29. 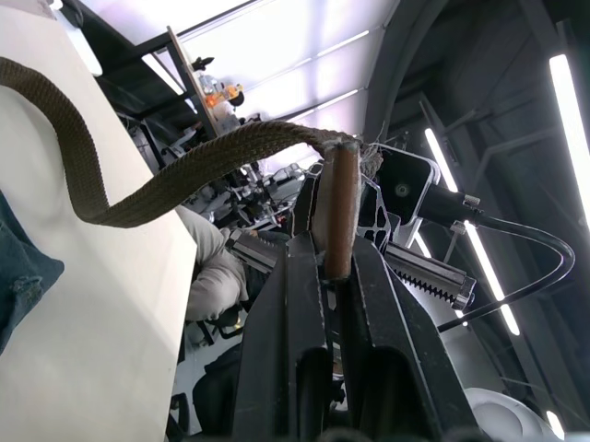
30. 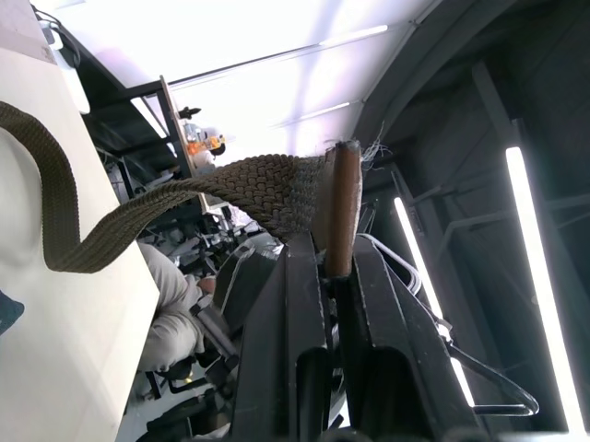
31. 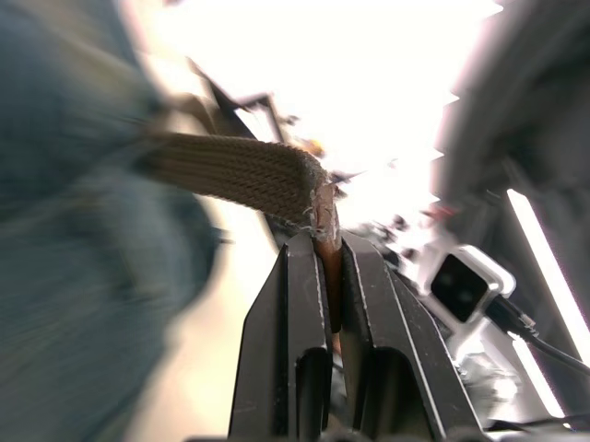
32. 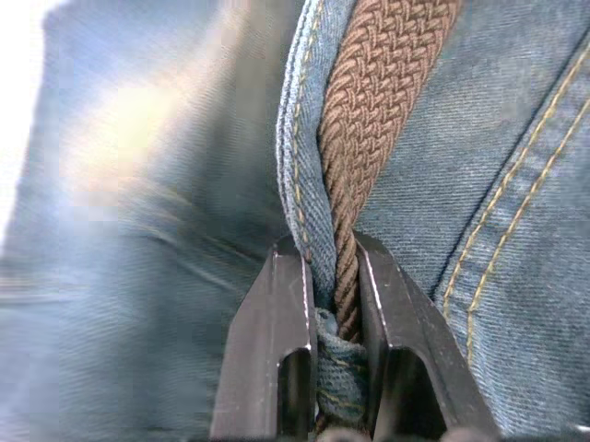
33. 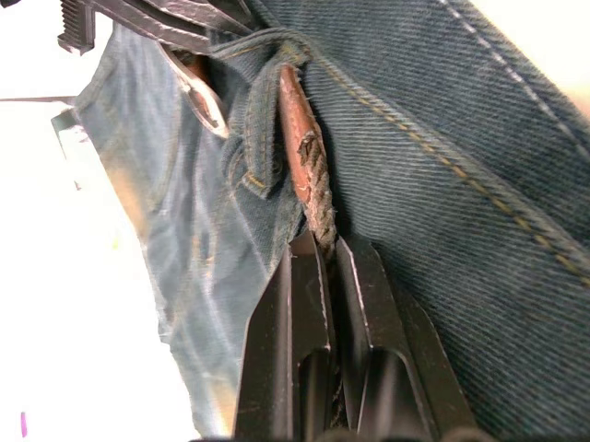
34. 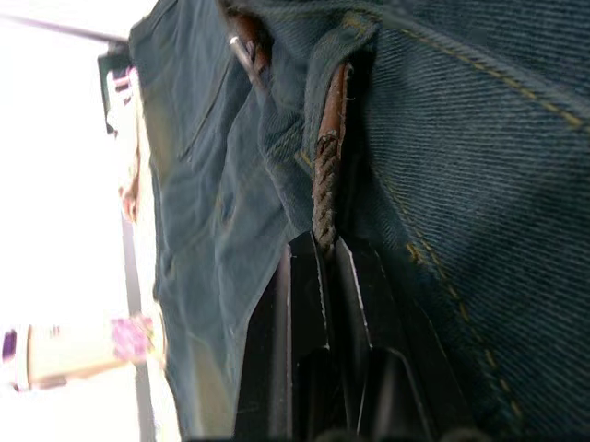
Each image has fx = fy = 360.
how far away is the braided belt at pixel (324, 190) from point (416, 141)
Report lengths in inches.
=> 0.9
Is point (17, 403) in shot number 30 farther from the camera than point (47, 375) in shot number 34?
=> no
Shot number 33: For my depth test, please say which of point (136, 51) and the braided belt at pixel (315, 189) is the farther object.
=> point (136, 51)
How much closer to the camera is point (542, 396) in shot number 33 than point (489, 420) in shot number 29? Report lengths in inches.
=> 8.0
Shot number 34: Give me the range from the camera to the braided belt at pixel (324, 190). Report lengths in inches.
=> 3.5
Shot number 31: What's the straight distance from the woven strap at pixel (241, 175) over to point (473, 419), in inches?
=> 3.3
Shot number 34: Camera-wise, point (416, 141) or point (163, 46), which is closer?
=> point (416, 141)
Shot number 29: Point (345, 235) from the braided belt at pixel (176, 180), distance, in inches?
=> 4.9
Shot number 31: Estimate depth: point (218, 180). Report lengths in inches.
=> 4.6
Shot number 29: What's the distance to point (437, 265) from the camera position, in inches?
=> 8.2
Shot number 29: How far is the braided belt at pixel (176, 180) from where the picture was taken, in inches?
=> 7.0
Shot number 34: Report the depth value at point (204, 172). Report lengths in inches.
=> 9.5
